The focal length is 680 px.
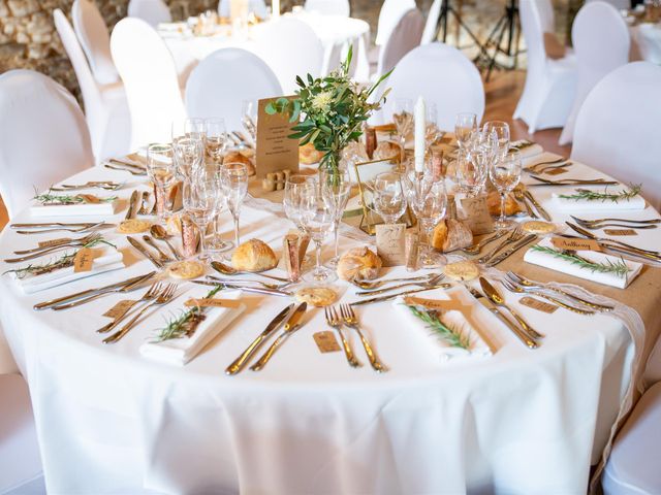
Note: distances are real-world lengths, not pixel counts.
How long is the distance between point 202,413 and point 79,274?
527 millimetres

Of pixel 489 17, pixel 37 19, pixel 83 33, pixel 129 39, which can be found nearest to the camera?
pixel 129 39

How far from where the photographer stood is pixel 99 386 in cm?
129

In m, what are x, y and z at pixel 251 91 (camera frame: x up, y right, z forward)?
(0.73, -0.37, 3.17)

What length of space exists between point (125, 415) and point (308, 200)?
589 millimetres

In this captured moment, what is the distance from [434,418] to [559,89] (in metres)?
4.92

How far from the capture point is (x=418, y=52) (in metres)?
3.13

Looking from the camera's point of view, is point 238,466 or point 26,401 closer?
point 238,466

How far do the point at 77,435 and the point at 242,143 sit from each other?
4.84ft

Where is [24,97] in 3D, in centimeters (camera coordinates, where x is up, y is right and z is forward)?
(55, -112, 250)

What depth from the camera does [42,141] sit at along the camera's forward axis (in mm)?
2551

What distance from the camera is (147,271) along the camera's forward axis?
5.28 feet

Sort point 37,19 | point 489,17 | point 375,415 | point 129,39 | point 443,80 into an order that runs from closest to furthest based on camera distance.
point 375,415 → point 443,80 → point 129,39 → point 37,19 → point 489,17

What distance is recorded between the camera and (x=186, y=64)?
15.7ft

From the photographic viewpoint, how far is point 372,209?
1789 mm

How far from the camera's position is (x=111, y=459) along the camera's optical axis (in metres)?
1.39

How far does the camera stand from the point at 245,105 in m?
2.45

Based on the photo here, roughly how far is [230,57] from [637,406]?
2.31 metres

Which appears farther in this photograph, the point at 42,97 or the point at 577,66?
the point at 577,66

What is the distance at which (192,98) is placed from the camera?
10.2ft

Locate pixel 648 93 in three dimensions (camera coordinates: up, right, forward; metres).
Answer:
(0.57, 1.17, 2.52)

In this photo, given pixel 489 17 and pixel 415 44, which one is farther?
pixel 489 17

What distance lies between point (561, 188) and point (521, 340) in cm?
97
